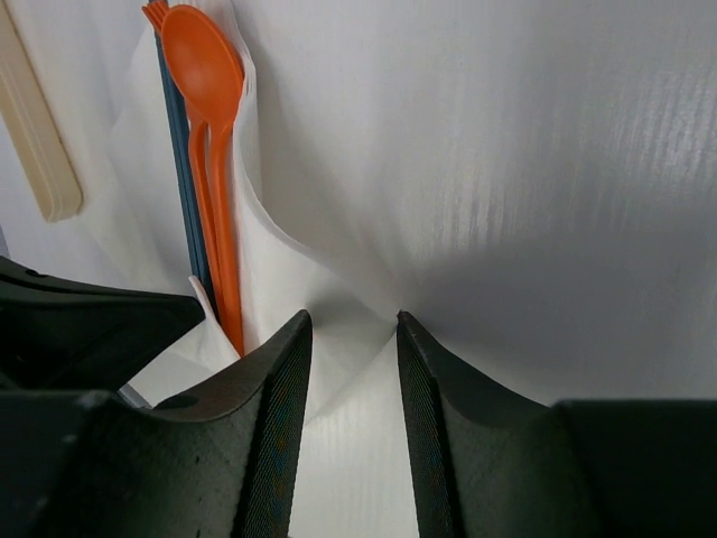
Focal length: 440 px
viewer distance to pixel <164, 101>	9 inches
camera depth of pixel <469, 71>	4 inches
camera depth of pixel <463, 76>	5 inches
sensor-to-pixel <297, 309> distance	7 inches
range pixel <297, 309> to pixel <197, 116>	4 inches
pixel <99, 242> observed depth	13 inches
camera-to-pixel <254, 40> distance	6 inches
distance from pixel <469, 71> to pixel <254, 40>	4 inches
